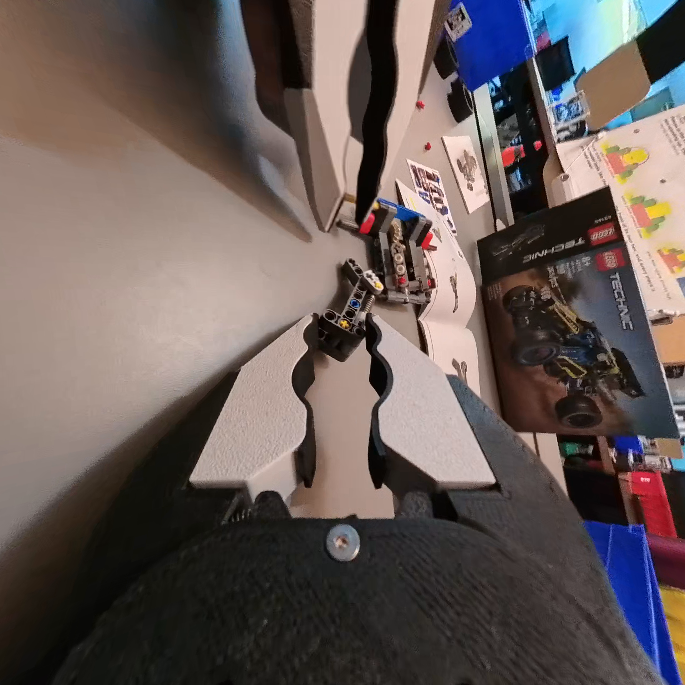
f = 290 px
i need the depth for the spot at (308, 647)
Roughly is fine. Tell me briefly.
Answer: Roughly 0.04 m.
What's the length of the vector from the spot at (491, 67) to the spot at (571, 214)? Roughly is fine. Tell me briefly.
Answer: About 0.38 m.
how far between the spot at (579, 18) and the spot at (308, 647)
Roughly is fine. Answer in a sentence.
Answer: I'd say 7.07 m.
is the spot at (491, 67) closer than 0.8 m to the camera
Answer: yep
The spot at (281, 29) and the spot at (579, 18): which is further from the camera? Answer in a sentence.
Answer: The spot at (579, 18) is further away.
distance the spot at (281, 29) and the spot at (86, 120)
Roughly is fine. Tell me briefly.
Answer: Looks like 0.07 m.
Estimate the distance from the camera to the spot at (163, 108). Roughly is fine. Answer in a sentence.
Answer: I'd estimate 0.12 m.
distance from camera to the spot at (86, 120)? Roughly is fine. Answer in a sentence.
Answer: That's 0.10 m.
